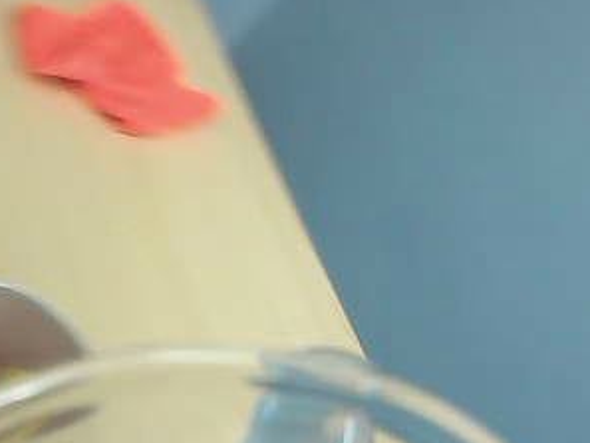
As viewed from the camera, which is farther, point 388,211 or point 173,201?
point 388,211

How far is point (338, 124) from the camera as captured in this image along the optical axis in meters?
2.271

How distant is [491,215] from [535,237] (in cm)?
12.0

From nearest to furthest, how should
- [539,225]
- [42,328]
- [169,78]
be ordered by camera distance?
[42,328] → [169,78] → [539,225]

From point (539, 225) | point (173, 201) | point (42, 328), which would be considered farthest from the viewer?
point (539, 225)

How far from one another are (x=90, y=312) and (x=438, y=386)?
1.406m

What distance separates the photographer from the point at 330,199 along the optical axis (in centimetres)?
221.3

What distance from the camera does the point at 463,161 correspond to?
1.946 m

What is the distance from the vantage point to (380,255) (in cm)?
205.1

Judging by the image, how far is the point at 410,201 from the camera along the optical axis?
202.7 cm

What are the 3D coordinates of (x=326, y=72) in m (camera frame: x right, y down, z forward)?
(0.083, -0.386, 2.363)

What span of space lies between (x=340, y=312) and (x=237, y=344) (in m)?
0.151

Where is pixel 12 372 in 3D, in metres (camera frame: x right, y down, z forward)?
(-0.120, 0.065, 0.390)

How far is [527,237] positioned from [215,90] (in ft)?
3.525

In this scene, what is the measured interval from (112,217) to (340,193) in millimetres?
1593

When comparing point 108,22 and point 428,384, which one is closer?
point 108,22

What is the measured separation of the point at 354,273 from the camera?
2094 millimetres

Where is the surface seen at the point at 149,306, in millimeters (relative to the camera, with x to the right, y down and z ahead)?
(-93, 55, 584)

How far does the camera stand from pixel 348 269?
210.9cm

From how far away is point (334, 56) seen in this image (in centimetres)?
236.2

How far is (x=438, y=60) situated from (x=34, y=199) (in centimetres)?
162.9

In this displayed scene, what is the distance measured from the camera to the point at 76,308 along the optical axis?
53.7 cm

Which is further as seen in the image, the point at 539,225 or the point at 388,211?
the point at 388,211
